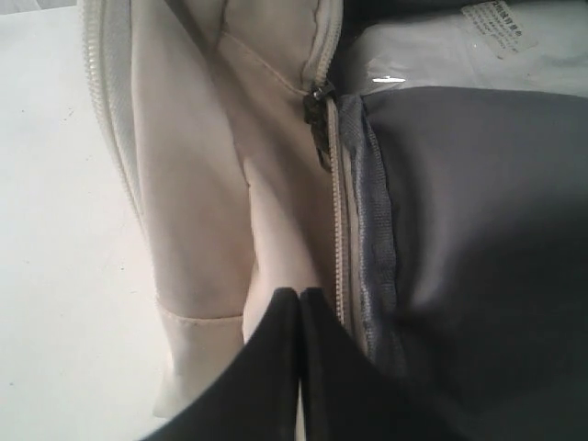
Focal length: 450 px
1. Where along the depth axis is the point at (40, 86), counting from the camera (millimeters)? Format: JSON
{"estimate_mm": 501}
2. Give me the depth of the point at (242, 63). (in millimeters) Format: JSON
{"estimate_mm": 162}
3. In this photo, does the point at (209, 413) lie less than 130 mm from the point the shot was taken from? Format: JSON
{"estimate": true}
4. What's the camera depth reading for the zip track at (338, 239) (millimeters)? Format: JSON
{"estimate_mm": 138}
